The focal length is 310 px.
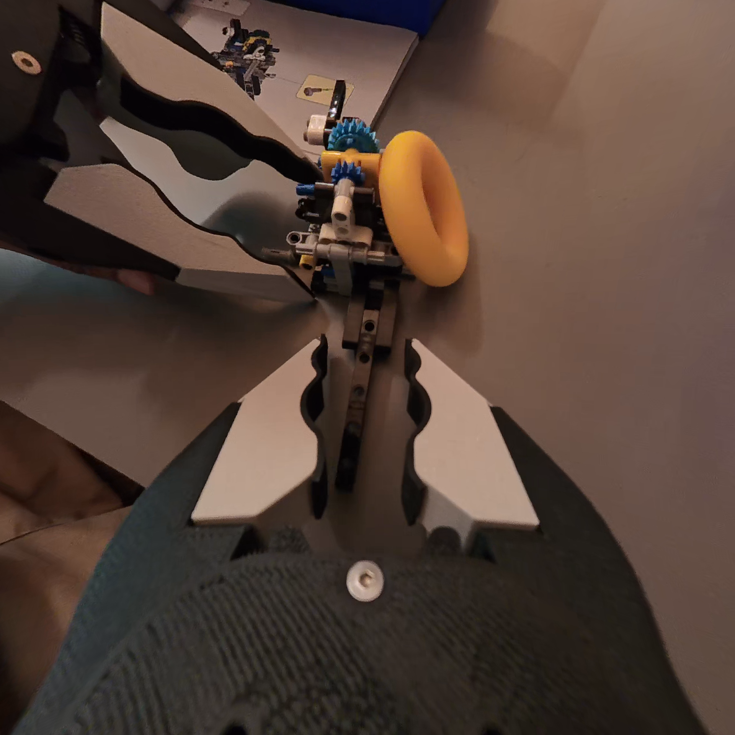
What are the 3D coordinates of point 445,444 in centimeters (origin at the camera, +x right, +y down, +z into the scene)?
(2.0, 2.0, 8.0)

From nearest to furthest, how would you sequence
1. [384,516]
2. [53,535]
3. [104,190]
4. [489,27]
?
1. [104,190]
2. [384,516]
3. [53,535]
4. [489,27]

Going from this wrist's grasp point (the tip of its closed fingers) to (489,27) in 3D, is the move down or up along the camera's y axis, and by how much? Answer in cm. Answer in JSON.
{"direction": "up", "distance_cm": 22.8}

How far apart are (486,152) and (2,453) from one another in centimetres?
36.5

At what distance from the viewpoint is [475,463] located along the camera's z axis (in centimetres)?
7.5

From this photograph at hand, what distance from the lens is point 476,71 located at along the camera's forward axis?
8.24 inches

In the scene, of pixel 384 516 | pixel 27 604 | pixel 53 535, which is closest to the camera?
pixel 384 516

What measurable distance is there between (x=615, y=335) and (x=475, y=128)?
0.154 m

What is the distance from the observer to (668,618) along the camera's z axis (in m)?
0.125

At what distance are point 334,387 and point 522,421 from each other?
9.4 centimetres

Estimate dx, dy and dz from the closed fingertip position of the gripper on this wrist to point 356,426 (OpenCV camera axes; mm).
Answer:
(-5, 42, -10)

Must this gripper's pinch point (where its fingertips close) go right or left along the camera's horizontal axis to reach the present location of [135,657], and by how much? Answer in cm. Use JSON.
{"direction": "left", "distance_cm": 3.2}

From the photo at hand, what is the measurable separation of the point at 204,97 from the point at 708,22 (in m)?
0.333

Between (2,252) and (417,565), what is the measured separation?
0.290 m

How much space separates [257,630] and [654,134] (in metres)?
0.300

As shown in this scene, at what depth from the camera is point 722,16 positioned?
0.210 meters

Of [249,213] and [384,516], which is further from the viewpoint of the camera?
[249,213]

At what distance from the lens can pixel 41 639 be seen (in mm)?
159

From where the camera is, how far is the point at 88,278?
182 mm

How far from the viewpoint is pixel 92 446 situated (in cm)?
15.6

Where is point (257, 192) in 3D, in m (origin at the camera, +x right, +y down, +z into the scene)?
(-0.069, -0.109, 0.192)

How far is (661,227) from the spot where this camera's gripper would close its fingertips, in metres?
0.177

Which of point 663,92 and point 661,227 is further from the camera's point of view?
point 663,92

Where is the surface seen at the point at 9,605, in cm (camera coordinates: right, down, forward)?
(-18.6, 12.4, 16.0)

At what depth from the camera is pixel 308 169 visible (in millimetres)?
158

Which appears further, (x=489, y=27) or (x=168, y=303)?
(x=489, y=27)

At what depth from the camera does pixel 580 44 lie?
0.211 meters
